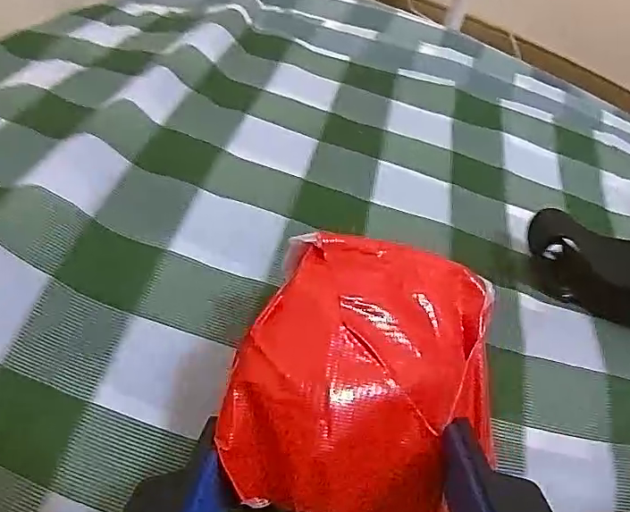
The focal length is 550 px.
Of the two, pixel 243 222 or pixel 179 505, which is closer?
pixel 179 505

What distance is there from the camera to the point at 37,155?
6.97 inches

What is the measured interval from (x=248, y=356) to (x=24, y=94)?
0.560 ft

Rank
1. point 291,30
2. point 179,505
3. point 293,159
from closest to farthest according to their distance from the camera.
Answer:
point 179,505 < point 293,159 < point 291,30

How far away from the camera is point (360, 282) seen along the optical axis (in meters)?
0.122

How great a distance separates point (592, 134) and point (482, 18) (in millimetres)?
1097

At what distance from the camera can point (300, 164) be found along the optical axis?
218mm

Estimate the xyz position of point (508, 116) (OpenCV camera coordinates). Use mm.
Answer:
(106, -78, 286)

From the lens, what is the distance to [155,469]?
11.9 cm

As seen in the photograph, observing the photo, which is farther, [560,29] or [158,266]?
[560,29]

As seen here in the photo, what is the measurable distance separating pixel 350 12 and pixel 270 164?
0.566ft

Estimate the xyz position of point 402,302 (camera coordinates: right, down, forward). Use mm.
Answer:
(19, 10, 121)

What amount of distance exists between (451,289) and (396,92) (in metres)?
0.177

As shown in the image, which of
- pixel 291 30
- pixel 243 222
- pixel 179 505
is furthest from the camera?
pixel 291 30

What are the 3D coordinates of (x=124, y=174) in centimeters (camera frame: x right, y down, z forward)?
(-6.7, -2.9, 18.5)

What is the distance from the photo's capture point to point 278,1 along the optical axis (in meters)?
0.328

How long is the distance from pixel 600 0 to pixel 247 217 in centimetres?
131.0

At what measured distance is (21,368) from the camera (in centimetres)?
12.7

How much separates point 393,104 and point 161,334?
0.181 metres

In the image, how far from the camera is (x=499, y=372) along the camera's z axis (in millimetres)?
164

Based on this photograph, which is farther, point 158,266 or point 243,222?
point 243,222

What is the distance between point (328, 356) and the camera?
109 millimetres

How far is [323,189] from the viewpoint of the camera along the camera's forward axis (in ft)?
0.693
